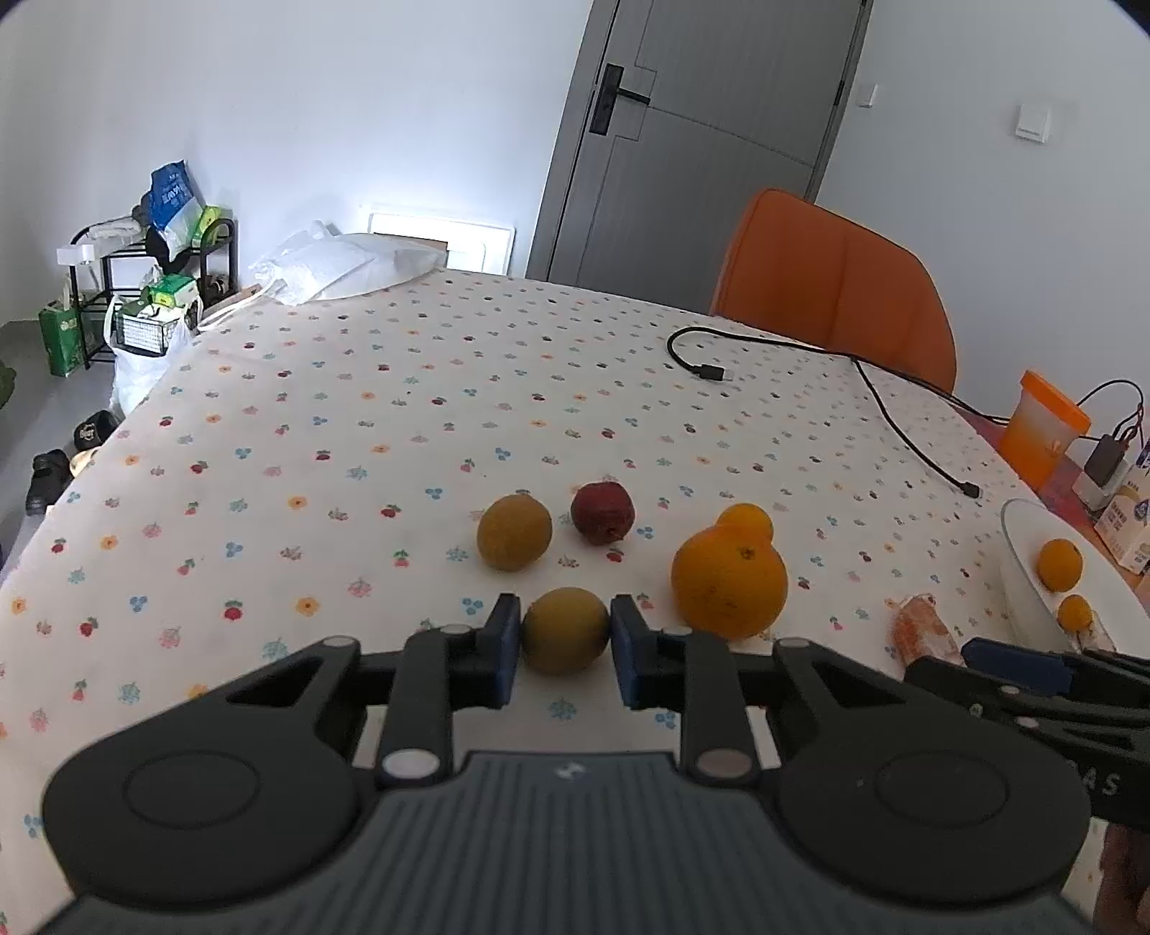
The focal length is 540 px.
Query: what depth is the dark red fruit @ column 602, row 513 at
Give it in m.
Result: 0.201 m
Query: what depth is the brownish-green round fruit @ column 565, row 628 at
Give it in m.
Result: 0.138 m
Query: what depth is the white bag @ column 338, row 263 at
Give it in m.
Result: 0.332 m
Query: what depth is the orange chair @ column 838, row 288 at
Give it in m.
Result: 0.725 m
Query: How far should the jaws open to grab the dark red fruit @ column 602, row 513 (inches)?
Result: 1.0 in
